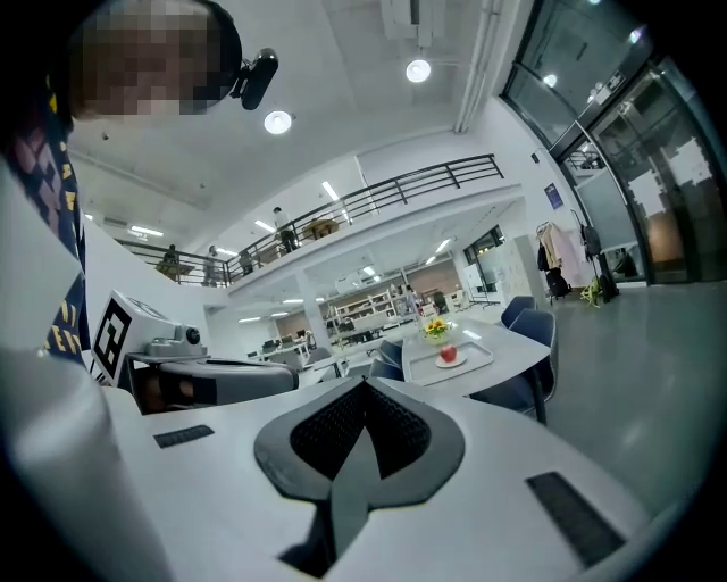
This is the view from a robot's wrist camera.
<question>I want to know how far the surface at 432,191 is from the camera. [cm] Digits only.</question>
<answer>337.1</answer>
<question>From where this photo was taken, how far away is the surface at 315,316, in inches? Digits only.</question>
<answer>142.9</answer>
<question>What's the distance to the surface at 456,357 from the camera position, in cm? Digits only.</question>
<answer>74.4</answer>
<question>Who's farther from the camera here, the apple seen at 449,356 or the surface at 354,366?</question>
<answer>surface at 354,366</answer>
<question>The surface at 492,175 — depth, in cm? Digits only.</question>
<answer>307.4</answer>
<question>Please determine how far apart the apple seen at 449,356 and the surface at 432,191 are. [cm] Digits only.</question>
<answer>388.7</answer>
